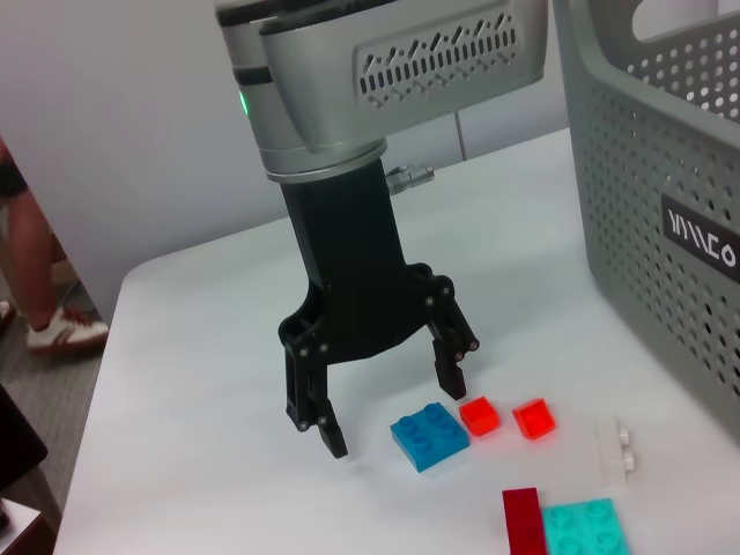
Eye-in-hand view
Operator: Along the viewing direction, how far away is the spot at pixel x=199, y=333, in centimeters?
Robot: 53.7
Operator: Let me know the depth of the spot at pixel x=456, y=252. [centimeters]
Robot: 53.9
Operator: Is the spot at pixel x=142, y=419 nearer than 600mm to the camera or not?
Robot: Yep.
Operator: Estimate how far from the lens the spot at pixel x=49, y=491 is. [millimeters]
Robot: 760
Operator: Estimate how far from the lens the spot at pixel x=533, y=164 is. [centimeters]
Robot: 62.9
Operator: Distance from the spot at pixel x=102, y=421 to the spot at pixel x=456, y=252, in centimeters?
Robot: 27.9
